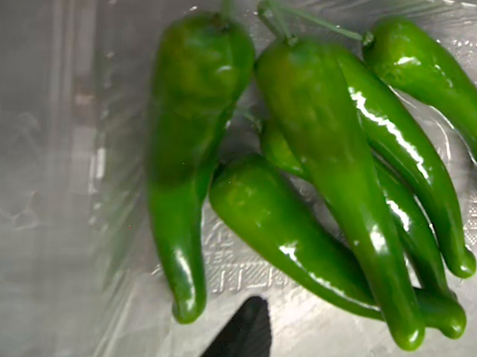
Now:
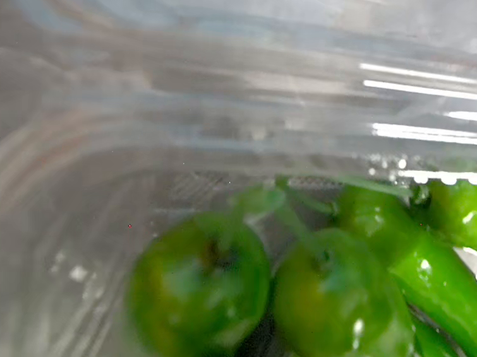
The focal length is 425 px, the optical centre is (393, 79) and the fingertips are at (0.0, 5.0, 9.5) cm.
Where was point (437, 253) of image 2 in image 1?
[378, 89]
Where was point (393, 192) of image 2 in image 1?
[347, 35]
